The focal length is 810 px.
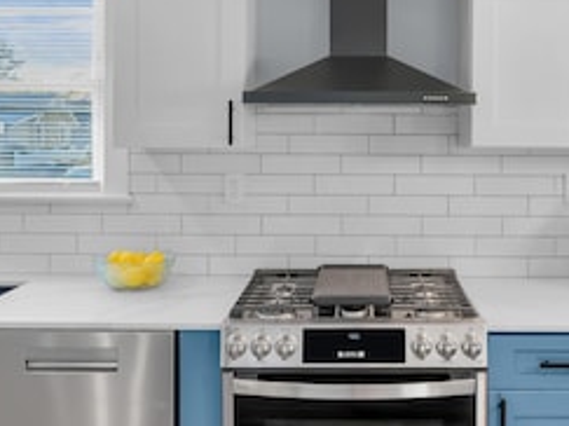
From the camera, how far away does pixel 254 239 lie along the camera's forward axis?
126 inches

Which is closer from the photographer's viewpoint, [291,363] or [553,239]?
[291,363]

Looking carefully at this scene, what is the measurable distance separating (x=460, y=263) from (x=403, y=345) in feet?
2.77

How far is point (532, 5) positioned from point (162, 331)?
5.32 ft

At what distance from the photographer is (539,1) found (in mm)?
2652

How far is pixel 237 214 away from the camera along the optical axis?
3201 mm

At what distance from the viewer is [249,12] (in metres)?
2.82

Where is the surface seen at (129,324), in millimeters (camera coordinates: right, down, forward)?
(-463, 331, 2555)

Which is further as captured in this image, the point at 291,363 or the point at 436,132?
the point at 436,132

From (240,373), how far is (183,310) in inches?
12.8

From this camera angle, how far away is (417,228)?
3.14 m

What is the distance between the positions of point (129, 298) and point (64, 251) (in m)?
0.56

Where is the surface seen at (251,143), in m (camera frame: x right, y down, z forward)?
(-0.12, -0.26, 3.00)

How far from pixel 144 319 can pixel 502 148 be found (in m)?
1.39

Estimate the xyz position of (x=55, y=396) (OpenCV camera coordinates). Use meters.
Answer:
(-0.69, 0.55, 2.61)

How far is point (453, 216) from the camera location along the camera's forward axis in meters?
3.12

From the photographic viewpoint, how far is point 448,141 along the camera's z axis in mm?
3076

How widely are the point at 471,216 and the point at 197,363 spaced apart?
3.99 feet

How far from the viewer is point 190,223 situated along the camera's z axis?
3.22 meters

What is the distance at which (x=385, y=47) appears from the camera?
115 inches

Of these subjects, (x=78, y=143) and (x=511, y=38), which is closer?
(x=511, y=38)
